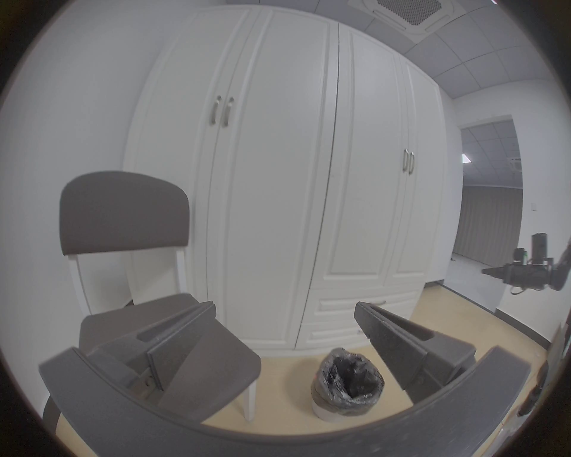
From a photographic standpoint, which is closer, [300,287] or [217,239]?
[217,239]

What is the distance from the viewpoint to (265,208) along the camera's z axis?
1.664ft

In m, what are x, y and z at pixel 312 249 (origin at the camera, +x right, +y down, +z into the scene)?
(0.101, 0.077, 0.561)

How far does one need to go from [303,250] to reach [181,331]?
1.688ft

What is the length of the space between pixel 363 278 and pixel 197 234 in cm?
69.8

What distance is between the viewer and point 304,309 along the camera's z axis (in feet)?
1.994

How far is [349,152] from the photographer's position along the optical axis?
51.2 cm

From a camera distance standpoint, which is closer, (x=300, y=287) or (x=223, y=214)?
(x=223, y=214)

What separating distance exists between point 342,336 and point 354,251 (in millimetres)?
482

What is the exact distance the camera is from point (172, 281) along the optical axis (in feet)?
1.641

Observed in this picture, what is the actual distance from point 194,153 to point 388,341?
60.4cm

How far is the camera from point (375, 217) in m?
0.580

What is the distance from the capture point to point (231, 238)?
1.672 ft

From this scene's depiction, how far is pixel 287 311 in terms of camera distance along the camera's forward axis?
59.7cm

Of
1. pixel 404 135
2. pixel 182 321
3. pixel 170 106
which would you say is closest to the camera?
pixel 182 321

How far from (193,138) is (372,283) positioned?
0.937 metres

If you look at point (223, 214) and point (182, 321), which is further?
point (223, 214)

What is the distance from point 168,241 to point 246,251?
257 millimetres

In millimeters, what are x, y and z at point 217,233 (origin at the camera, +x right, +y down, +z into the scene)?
(-231, 17, 499)

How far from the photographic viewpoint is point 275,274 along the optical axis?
0.558 meters

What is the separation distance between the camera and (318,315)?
0.626 metres

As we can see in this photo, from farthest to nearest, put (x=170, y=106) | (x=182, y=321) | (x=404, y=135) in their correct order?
(x=404, y=135)
(x=170, y=106)
(x=182, y=321)

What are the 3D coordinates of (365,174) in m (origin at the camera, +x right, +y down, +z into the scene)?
(0.312, -0.211, 0.538)
